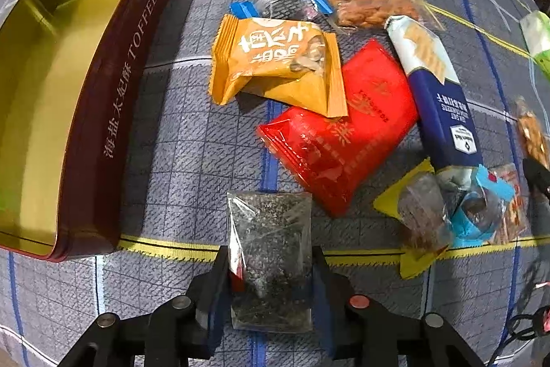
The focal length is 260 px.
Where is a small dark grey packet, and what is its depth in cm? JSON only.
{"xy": [270, 227], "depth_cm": 10.5}
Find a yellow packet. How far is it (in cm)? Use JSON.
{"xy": [287, 61], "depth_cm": 10.8}
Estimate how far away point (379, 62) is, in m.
0.13
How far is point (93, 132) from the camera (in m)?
0.10
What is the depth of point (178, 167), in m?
0.13
